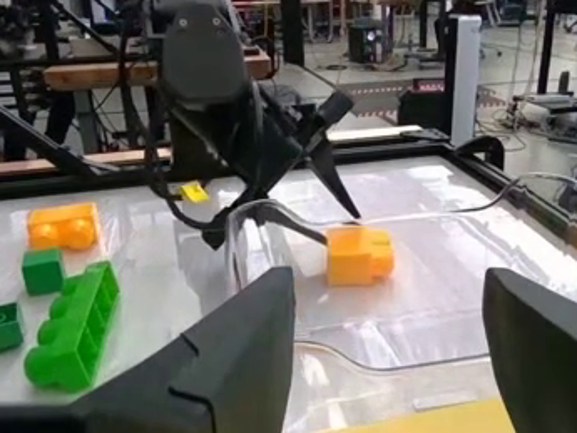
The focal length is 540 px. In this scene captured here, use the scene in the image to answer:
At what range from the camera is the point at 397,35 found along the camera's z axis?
15.733 feet

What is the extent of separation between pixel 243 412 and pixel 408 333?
1.158 ft

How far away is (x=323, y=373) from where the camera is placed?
0.370 meters

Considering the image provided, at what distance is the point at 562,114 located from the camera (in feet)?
13.540

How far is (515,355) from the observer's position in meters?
0.087

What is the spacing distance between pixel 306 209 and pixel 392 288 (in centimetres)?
20.4

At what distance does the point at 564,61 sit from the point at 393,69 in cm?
146.8

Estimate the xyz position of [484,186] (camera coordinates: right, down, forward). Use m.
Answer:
(0.254, -0.039, 0.684)

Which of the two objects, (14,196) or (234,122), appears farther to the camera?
(14,196)

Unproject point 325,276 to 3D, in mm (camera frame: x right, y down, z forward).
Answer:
(34, 54, 487)

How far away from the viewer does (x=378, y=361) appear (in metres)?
0.377

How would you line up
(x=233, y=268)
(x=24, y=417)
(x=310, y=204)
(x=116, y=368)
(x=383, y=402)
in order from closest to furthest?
(x=24, y=417) → (x=383, y=402) → (x=116, y=368) → (x=233, y=268) → (x=310, y=204)

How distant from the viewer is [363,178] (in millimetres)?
737

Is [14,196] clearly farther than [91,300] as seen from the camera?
Yes

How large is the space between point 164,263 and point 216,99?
0.199 m

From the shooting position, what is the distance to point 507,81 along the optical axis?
4.354 m

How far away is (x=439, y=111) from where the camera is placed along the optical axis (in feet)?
10.547

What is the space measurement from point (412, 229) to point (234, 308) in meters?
0.505

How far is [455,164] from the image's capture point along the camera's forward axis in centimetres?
77.5

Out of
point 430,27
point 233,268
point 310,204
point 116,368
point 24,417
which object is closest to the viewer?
point 24,417

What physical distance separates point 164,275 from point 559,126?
4215 millimetres

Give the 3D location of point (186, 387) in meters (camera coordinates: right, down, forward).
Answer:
(-0.011, 0.019, 0.062)

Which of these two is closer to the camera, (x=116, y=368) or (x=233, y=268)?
(x=116, y=368)
